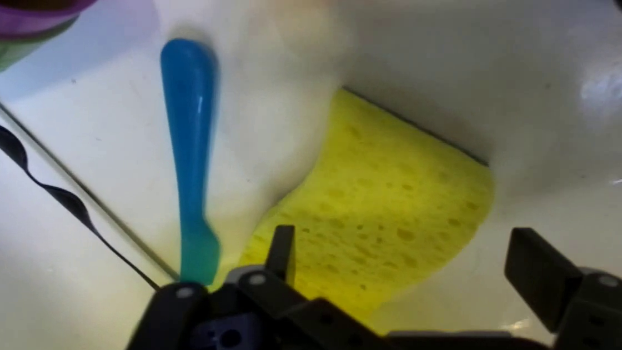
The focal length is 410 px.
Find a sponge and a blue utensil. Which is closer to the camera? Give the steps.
Sponge: pixel (381, 205), depth ≈ 16.2 cm
Blue utensil: pixel (189, 156), depth ≈ 19.3 cm
Compare the depths: 16.2 < 19.3
Closer: sponge
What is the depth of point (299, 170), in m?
0.19
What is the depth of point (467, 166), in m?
0.15
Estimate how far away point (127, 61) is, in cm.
17.6
